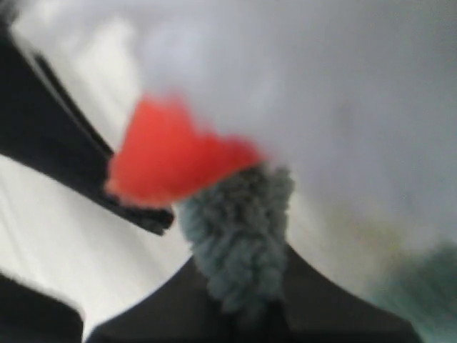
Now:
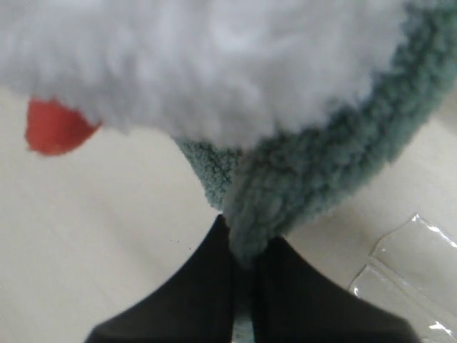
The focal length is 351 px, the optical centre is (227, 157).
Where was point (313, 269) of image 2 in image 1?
on the gripper
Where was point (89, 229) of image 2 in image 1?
[120, 230]
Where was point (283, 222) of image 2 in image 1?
moved
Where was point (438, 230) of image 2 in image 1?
out of view
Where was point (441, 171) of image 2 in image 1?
out of view
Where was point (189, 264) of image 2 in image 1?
on the gripper
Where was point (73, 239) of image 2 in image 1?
[101, 236]
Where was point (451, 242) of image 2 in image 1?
out of view
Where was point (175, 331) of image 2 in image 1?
on the gripper
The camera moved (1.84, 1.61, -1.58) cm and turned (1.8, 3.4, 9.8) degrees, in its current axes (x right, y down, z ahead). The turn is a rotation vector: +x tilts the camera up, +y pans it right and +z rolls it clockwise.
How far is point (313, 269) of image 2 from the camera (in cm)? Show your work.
Same point in image 1: it moves with the camera, so can't triangulate
Depth ~ 7.9 cm
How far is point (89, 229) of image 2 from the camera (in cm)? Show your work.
Same point in image 1: (120, 230)
Lens distortion: small
Without the rotation = (120, 230) rotated by (-1.8, -3.4, -9.8) degrees = (111, 263)
Disparity in y = 263 - 229 = 34 px
Pixels from centre = 263 - 157 = 106 px
Depth = (focal length * move down - pixels from centre * move ahead) / disparity = (351 * 1.61 - 106 * (-1.58)) / 34 = (565.11 - (-167.48)) / 34 = 732.59 / 34 = 21.5 cm
